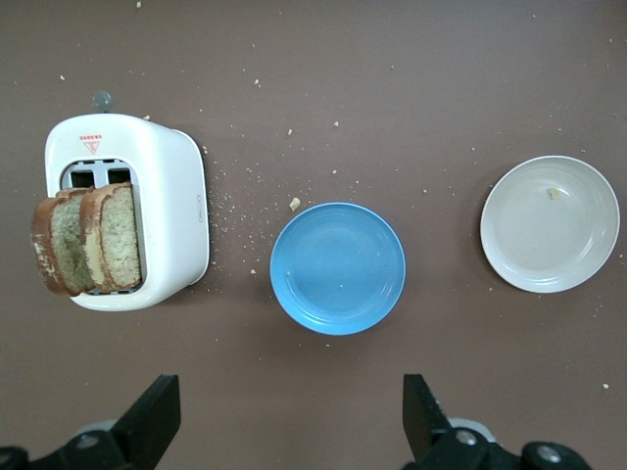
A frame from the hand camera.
<question>After a quarter turn to the left, which edge would the white toaster be closer to, the top or bottom?</question>
<answer>bottom</answer>
<question>Which half of the photo could you skip when looking for the white toaster, right or left?</question>
<answer>right</answer>
